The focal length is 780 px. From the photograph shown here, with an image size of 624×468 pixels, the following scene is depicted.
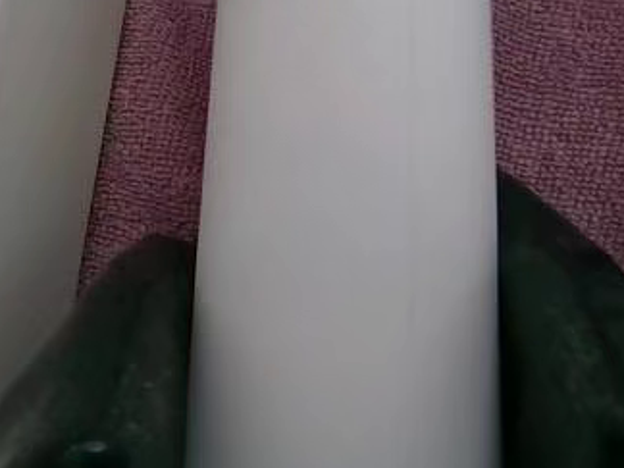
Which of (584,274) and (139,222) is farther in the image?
(139,222)

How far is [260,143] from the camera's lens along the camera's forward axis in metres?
0.080

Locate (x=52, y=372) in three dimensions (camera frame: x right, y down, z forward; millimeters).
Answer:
(-23, 12, 68)

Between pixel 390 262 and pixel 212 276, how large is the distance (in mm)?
18

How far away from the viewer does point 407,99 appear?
0.257ft

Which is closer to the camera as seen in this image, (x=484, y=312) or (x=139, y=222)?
(x=484, y=312)

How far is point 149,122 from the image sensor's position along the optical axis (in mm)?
109

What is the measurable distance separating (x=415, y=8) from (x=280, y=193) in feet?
0.081

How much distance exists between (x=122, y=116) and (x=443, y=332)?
60 mm

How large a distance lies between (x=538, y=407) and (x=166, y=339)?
1.37 inches

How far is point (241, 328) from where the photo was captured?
75 millimetres

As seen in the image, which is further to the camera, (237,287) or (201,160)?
(201,160)

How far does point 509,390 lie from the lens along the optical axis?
0.251 feet

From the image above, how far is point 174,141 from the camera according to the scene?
0.108 metres

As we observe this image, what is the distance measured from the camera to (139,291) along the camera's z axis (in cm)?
8.0

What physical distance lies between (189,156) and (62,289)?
0.025m

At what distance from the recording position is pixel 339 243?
0.245 feet

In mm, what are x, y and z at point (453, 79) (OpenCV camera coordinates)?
(15, -16, 81)

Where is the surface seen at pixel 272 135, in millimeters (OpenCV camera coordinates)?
(-4, -10, 80)

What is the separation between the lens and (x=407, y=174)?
76mm
